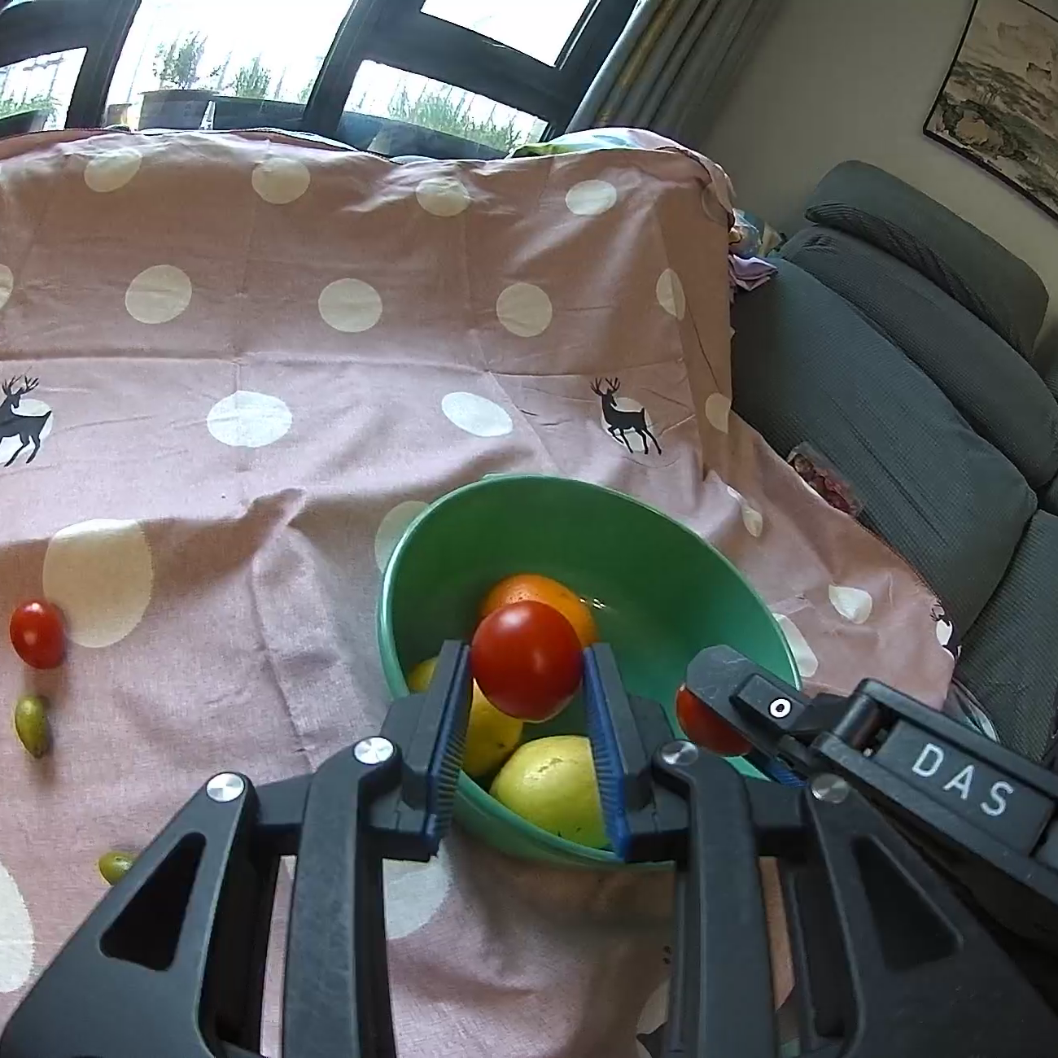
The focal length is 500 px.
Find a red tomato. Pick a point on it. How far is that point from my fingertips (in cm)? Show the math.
Where the fingertips would meet: at (532, 663), depth ≈ 13.1 cm
Red tomato: at (525, 655), depth ≈ 10.9 cm
Ahead = object depth - fingertip depth = 10.9 - 13.1 = -2.2 cm
Right of the fingertips ≈ -0.2 cm
Down from the fingertips ≈ -0.8 cm
Total distance = √(ahead² + right² + down²) = √((-2.2)² + (-0.2)² + (-0.8)²) = 2.3 cm
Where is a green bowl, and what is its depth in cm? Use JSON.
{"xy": [665, 596], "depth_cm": 28.8}
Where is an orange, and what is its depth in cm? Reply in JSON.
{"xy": [525, 585], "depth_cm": 24.0}
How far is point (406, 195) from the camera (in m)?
0.46
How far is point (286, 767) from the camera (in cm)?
16.0
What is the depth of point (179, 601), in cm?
19.4
